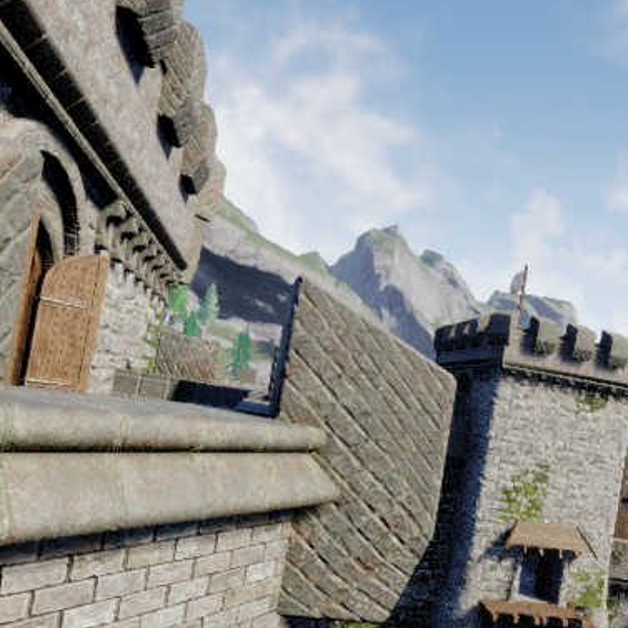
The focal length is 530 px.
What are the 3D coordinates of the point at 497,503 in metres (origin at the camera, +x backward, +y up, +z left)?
(-29.70, -11.56, -11.11)

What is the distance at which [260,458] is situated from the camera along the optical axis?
315 centimetres

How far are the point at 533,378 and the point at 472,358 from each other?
4.28 m

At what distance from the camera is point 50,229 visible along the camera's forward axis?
26.0 ft

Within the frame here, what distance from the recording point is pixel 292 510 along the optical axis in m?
3.45

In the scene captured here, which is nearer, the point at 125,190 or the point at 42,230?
the point at 42,230

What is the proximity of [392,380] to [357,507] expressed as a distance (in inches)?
35.6

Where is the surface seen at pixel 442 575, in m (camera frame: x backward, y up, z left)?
(-31.75, -17.09, -8.34)

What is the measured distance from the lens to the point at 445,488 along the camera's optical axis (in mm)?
32528

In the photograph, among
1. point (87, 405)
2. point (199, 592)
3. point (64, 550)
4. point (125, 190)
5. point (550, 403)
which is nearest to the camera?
point (64, 550)

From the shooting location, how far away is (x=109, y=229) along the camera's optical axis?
10.6 m

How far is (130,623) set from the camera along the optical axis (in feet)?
8.45

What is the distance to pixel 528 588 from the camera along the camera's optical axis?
31.6m

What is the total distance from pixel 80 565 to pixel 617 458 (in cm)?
3594

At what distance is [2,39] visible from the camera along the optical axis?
5.70 m

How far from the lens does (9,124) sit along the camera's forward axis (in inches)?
256

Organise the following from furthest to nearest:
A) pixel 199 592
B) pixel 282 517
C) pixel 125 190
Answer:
1. pixel 125 190
2. pixel 282 517
3. pixel 199 592

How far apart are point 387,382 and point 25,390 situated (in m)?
2.09

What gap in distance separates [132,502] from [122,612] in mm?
644

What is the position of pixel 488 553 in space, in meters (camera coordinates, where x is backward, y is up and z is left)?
(-29.27, -14.54, -10.55)

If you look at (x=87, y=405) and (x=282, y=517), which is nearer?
(x=87, y=405)

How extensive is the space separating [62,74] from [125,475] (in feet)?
19.1

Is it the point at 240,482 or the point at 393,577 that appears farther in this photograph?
the point at 393,577
